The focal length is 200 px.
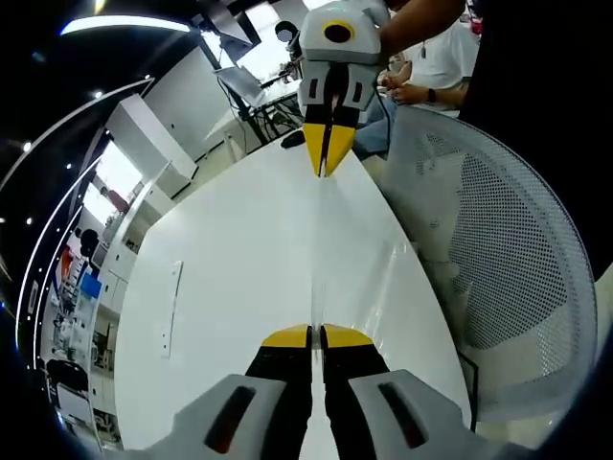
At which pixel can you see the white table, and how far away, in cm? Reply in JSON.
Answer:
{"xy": [230, 277], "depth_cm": 42.0}

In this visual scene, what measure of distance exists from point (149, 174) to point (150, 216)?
151.0cm

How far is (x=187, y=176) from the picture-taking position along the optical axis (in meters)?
3.514

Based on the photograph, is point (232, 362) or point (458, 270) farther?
point (232, 362)

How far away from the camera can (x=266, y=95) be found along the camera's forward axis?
861mm

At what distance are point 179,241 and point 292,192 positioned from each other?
0.503 m

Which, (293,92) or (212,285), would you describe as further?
(293,92)

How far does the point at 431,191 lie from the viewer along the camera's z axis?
0.862 ft

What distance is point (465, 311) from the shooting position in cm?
19.9

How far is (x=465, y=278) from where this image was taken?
213 millimetres

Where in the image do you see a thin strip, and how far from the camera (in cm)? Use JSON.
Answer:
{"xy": [170, 306], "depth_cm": 46.3}

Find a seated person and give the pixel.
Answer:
[430,67]

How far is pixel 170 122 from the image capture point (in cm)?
345.3

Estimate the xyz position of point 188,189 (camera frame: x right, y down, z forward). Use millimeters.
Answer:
(-2455, -845, 3438)

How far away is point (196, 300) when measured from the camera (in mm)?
427

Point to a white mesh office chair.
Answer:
(509,248)

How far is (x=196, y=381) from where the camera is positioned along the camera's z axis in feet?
0.948

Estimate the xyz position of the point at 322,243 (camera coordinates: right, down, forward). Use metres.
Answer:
(0.020, 0.022, 0.367)

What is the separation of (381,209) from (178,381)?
1.969ft

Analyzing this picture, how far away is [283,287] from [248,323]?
9.7 cm

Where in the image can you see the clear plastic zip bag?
(317, 258)

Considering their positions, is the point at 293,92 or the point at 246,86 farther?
the point at 246,86
